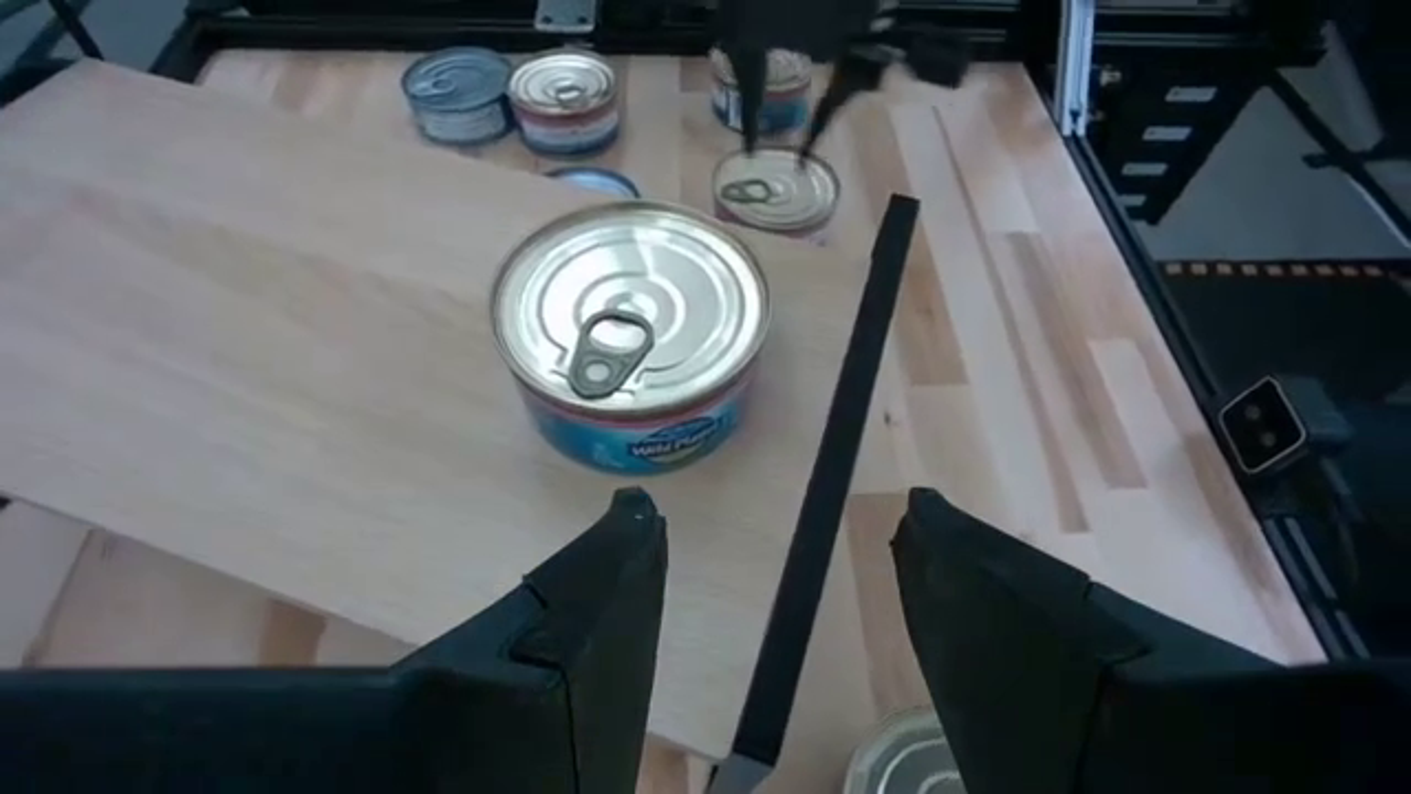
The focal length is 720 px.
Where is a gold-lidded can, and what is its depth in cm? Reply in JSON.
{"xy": [777, 195], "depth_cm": 49.9}
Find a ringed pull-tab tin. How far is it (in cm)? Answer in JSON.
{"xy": [605, 362], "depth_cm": 20.7}
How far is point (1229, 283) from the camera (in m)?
1.702
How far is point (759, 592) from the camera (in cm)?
21.0
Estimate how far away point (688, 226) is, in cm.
23.7
